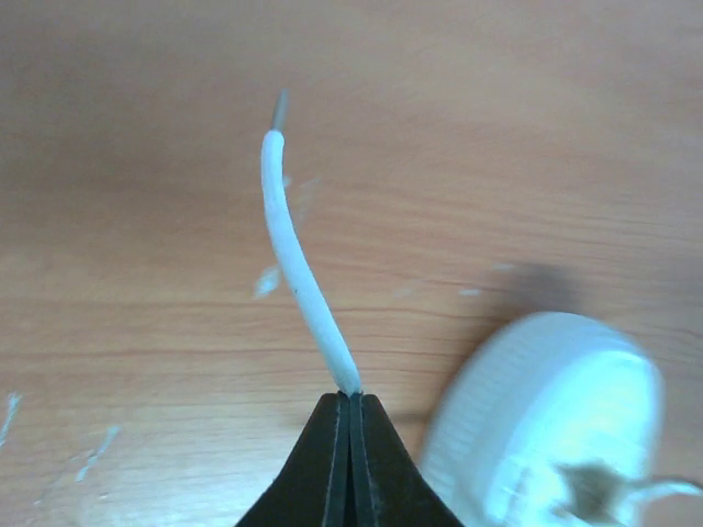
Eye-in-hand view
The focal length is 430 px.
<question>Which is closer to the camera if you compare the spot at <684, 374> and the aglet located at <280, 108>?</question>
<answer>the aglet located at <280, 108></answer>
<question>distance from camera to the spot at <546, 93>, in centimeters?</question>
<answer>23.1 centimeters</answer>
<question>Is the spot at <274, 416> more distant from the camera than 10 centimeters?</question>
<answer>yes</answer>
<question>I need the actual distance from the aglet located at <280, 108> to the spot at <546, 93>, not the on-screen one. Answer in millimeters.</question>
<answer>150 millimeters</answer>
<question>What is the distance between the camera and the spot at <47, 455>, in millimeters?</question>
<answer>147 millimeters</answer>
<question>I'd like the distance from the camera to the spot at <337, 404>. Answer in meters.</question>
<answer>0.088 meters</answer>
